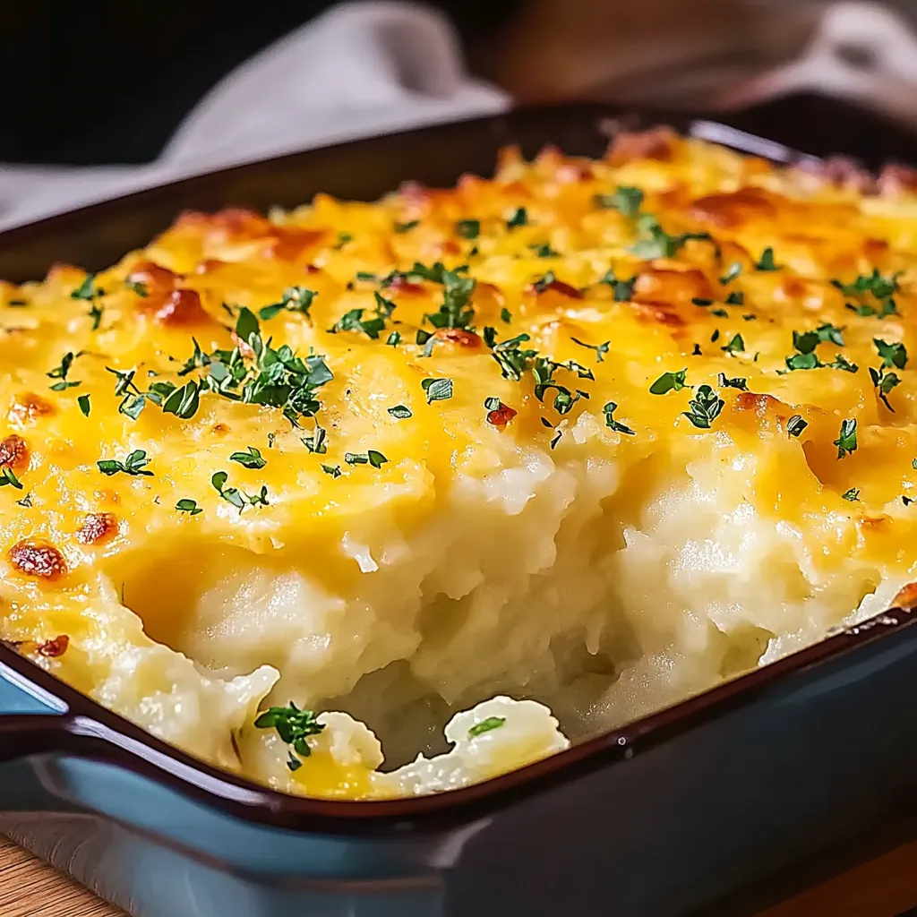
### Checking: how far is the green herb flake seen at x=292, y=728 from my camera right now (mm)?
437 mm

